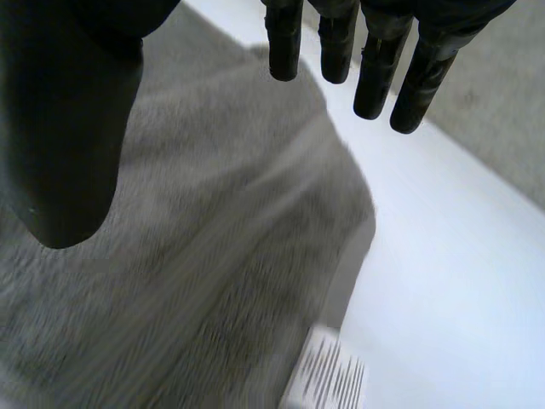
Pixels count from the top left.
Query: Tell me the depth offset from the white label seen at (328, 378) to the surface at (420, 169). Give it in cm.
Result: 27.4 cm
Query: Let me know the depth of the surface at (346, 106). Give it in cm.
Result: 50.1 cm
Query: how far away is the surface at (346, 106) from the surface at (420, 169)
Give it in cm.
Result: 14.2 cm
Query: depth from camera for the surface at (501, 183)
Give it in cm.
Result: 58.6 cm
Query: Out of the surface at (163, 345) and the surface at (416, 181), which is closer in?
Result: the surface at (163, 345)
